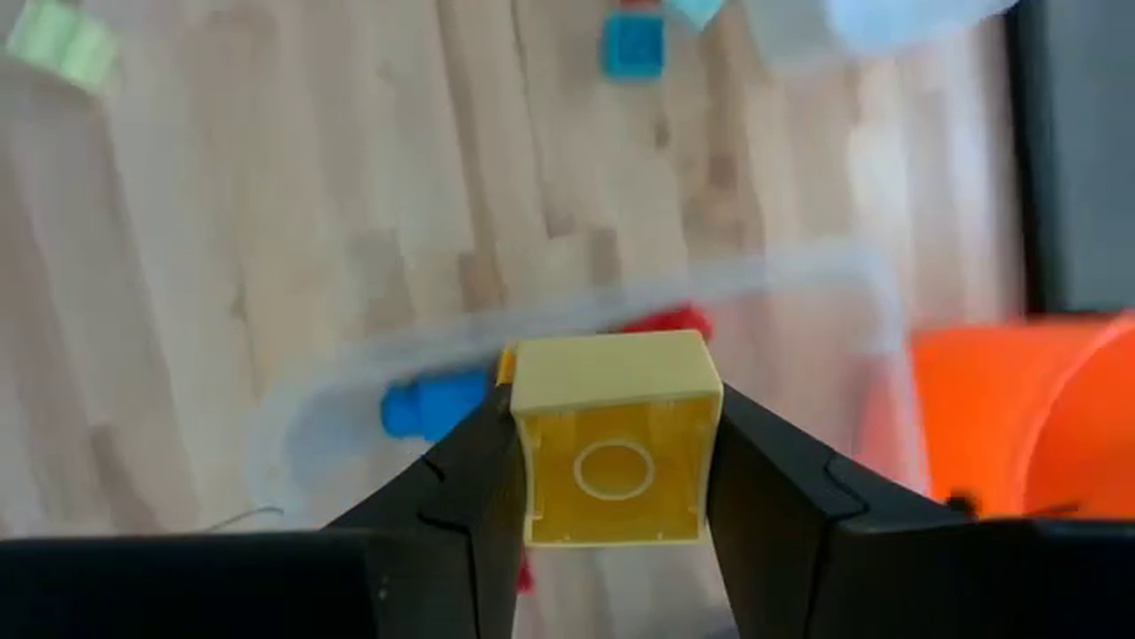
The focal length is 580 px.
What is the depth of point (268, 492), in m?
0.327
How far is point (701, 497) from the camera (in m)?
0.093
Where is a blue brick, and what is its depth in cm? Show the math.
Location: (632, 29)
Edges: (603, 45), (664, 45)
Span in the image = 664 − 603 = 61 px
Real span ≈ 3.7 cm
Depth = focal length × real span / span in the image = 580 × 3.7 / 61 = 35.2 cm
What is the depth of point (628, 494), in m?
0.092
